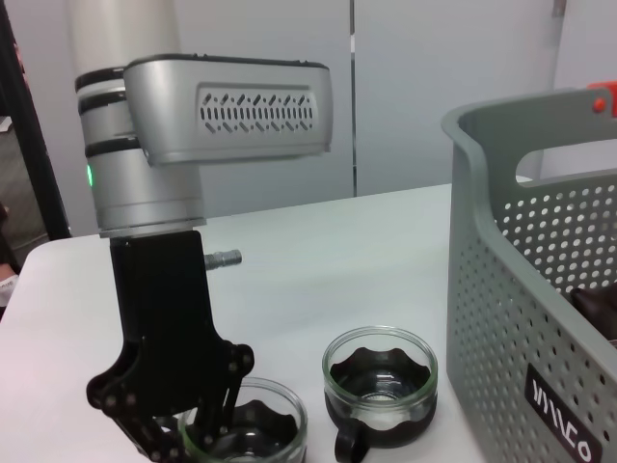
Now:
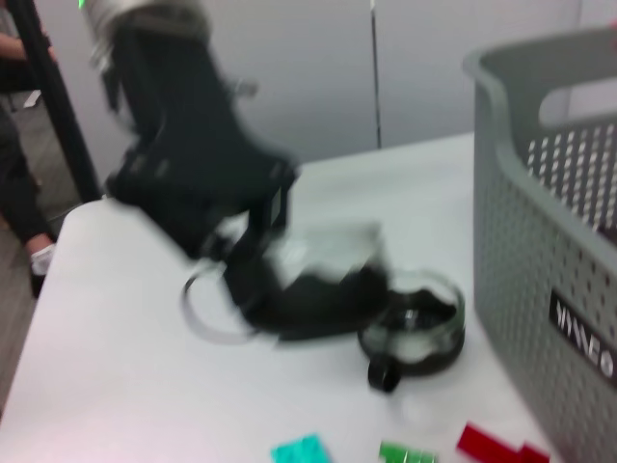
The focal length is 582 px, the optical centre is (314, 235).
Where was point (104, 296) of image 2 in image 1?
[58, 342]
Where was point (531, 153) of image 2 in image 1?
[507, 214]
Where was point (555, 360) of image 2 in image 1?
[530, 438]
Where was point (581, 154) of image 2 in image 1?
[556, 216]
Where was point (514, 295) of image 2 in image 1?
[488, 364]
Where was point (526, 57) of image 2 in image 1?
[504, 119]
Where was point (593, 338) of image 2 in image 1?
[570, 420]
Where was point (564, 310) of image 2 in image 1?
[541, 386]
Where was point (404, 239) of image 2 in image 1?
[376, 292]
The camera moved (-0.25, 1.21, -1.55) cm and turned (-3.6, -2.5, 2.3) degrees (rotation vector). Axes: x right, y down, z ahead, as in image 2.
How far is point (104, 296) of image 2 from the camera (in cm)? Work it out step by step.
Same point in image 1: (58, 342)
Lens distortion: small
With the camera's turn undone = (58, 342) rotated by (3.6, 2.5, -2.3) degrees = (94, 312)
Parallax in y = 312 − 296 = 16 px
Pixels from centre = 312 − 235 = 77 px
Depth = (focal length × move down − pixels from centre × move ahead) / parallax = (582 × 1.21 − 77 × (-1.55)) / 16 = (704.22 − (-119.35)) / 16 = 823.57 / 16 = 51.5 cm
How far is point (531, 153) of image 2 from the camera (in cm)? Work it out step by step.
Same point in image 1: (507, 214)
Lens distortion: small
With the camera's turn undone = (507, 214) rotated by (3.6, 2.5, -2.3) degrees = (535, 168)
Parallax in y = 168 − 153 = 15 px
Pixels from centre = 168 − 235 = -67 px
Depth = (focal length × move down − pixels from centre × move ahead) / parallax = (582 × 1.21 − (-67) × (-1.55)) / 15 = (704.22 − 103.85) / 15 = 600.37 / 15 = 40.0 cm
